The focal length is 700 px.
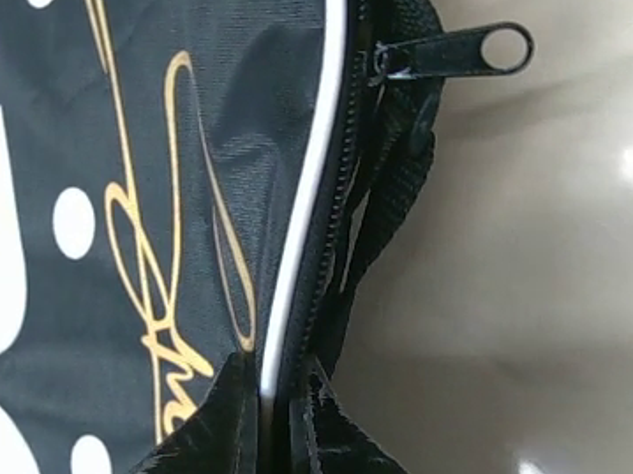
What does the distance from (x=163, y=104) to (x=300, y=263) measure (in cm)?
6.7

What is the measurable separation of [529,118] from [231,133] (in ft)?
0.221

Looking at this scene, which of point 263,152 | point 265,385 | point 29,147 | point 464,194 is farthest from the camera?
point 29,147

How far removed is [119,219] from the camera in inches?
6.96

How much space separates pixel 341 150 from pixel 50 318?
12.0cm

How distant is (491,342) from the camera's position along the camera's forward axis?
0.546ft

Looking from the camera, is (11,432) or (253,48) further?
(11,432)

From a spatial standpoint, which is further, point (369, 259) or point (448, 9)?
point (448, 9)

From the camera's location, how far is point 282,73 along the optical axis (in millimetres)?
136

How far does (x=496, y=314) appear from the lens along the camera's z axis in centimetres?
16.6

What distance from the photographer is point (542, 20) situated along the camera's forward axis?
0.158 m

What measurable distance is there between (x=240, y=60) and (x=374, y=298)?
7.1cm

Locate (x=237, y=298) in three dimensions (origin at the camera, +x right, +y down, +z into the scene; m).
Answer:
(-0.017, 0.013, 0.148)

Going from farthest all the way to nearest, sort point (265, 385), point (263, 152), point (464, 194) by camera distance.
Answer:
point (464, 194) > point (263, 152) > point (265, 385)

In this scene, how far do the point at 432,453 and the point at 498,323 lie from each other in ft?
0.125

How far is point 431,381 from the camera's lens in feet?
0.572

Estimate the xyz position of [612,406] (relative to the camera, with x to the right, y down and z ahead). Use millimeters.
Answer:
(65, 37, 152)

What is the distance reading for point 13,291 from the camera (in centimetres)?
20.7

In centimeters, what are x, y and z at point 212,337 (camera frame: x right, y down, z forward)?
(-2.4, 2.3, 15.7)

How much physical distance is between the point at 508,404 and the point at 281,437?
0.078 m

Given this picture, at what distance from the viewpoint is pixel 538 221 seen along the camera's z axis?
16.0cm

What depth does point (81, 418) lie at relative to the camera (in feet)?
0.623

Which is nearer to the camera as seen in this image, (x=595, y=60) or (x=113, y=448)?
(x=595, y=60)
